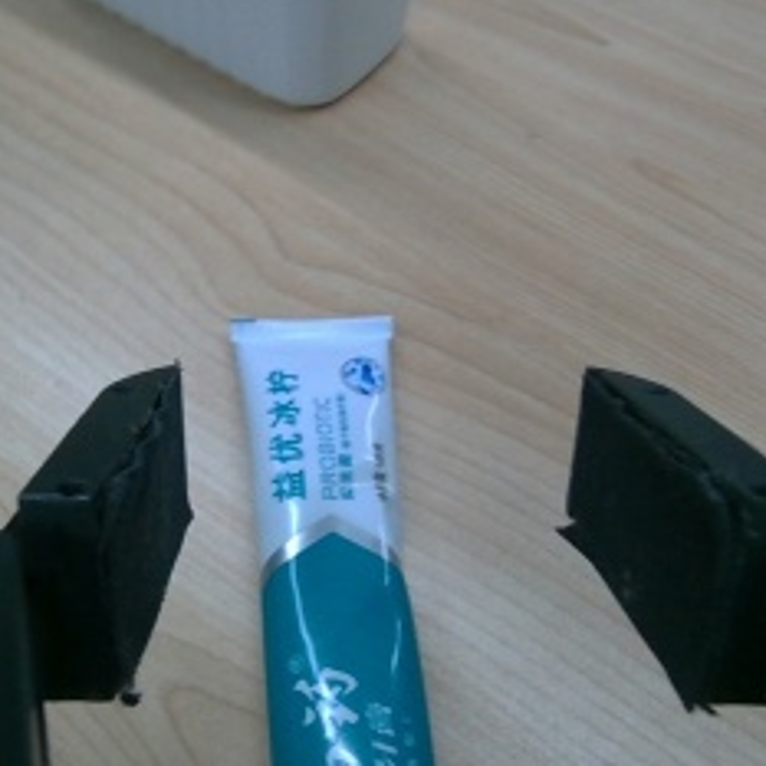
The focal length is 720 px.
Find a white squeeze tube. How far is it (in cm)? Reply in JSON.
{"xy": [346, 688], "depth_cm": 14.6}
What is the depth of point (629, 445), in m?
0.086
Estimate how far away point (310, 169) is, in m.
0.242
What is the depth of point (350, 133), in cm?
25.1
